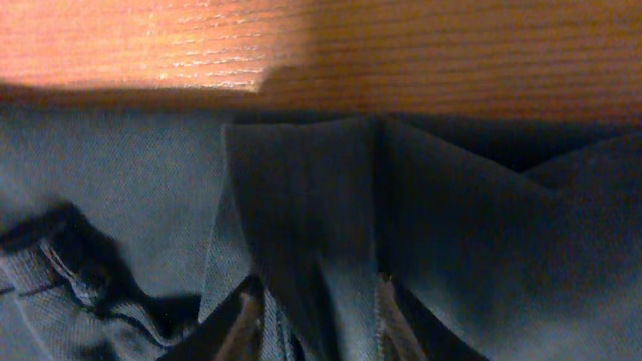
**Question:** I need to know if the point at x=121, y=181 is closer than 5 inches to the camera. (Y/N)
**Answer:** Y

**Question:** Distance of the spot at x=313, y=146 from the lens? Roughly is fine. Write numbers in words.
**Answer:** four inches

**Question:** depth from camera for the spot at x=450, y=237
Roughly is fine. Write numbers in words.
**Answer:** four inches

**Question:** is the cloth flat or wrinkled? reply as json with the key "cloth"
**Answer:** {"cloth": "wrinkled"}

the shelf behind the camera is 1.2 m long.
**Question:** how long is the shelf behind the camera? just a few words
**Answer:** 1.2 m long

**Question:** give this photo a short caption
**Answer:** rumpled dark fabric on a wooden surface

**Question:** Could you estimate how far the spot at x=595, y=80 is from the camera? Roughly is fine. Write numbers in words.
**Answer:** four inches

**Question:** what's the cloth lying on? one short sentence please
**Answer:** the cloth is lying on a brown wooden surface.

